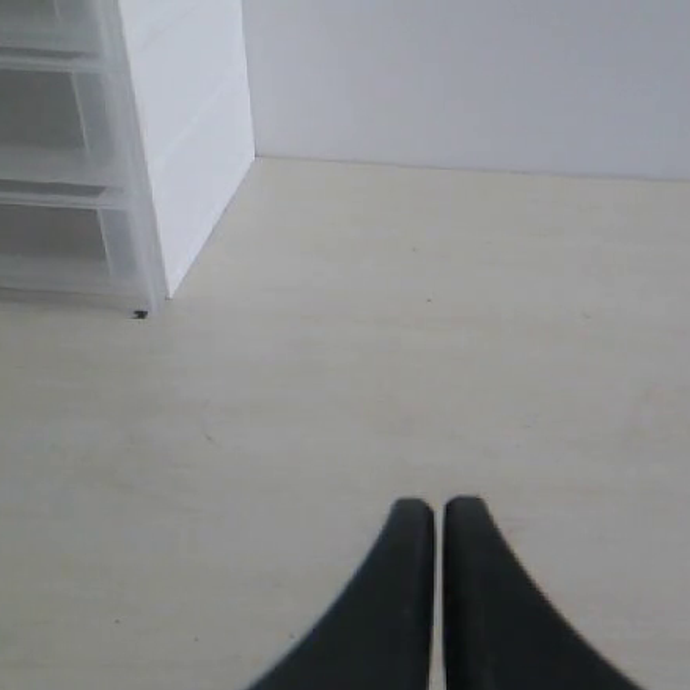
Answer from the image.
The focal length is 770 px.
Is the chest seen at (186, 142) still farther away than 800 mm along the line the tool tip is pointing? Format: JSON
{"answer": false}
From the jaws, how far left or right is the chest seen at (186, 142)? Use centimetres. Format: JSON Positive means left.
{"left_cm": 16.2}
